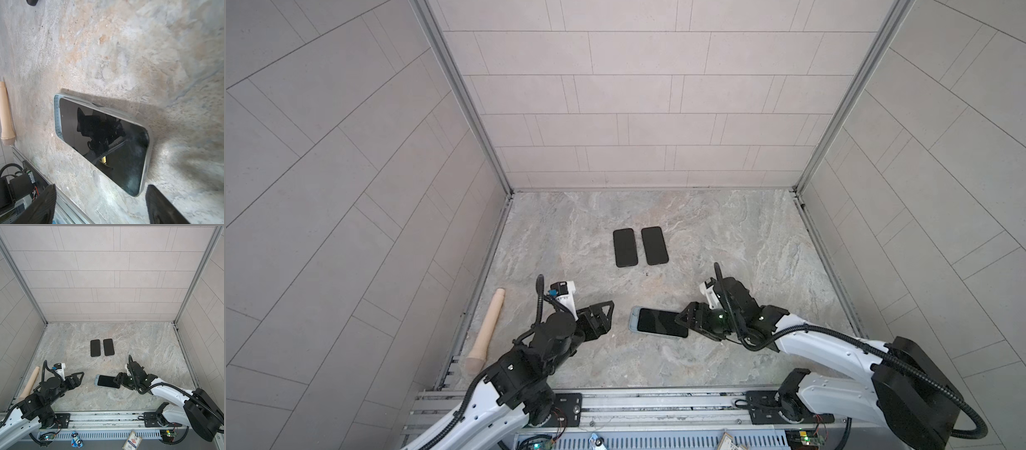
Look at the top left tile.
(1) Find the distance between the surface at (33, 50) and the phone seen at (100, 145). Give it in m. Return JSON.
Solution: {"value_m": 0.238}
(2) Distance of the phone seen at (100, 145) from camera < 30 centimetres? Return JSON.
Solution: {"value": true}
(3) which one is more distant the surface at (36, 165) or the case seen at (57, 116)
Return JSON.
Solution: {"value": "surface at (36, 165)"}
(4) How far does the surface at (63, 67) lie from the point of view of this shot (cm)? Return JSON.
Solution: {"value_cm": 19.1}
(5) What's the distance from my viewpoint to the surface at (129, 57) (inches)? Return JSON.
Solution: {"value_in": 4.8}
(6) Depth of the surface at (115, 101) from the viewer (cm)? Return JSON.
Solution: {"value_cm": 13.9}
